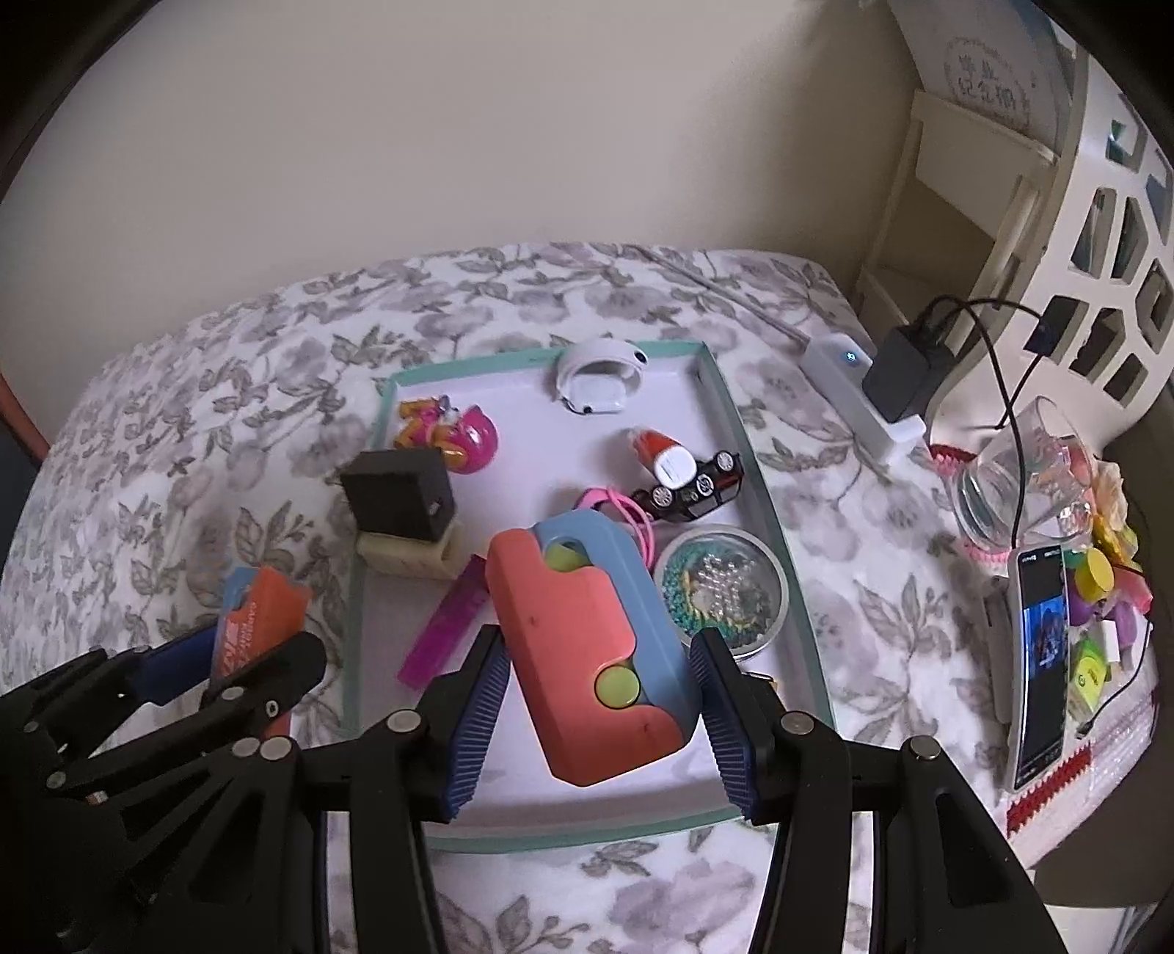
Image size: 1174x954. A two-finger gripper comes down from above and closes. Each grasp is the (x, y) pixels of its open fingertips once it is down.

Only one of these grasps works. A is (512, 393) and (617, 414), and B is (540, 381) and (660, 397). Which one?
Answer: B

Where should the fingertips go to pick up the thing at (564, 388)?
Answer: [[552, 369], [654, 390]]

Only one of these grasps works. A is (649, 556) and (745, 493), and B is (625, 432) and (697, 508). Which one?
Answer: B

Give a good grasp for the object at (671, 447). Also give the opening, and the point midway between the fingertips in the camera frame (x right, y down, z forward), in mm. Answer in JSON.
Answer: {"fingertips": [[605, 509], [707, 457]], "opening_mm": 67, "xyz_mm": [34, -19, 240]}

